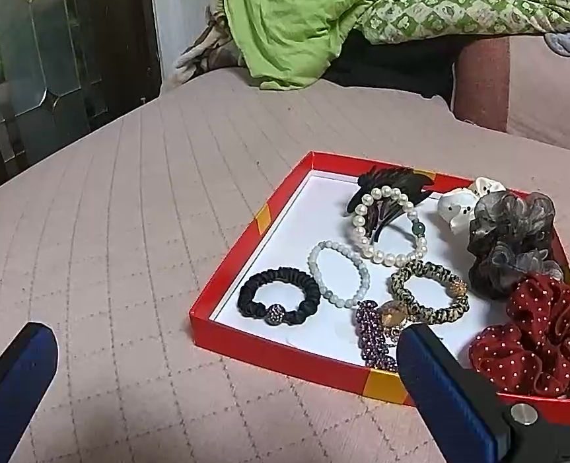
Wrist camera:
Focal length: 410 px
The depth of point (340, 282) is 11.9 inches.
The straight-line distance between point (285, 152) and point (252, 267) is 9.5 inches.
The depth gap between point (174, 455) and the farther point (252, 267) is 4.8 inches.
